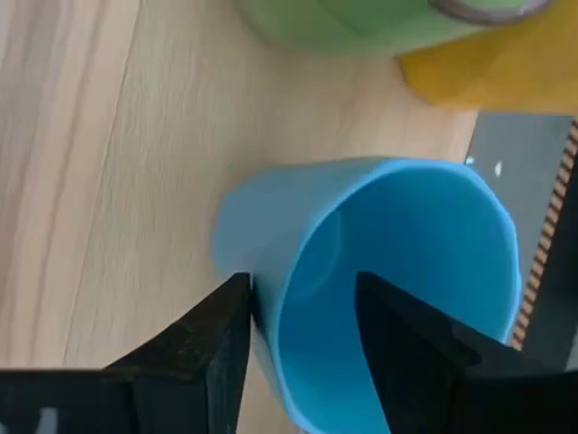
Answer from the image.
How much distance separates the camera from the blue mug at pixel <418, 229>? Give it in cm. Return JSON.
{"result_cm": 14.8}
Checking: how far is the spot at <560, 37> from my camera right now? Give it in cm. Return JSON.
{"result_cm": 13.4}
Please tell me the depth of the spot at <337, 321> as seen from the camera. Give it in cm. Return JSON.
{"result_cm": 15.9}
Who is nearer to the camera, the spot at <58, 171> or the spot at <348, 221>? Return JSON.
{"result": "spot at <348, 221>"}
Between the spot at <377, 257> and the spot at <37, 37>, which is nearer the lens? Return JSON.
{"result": "spot at <377, 257>"}
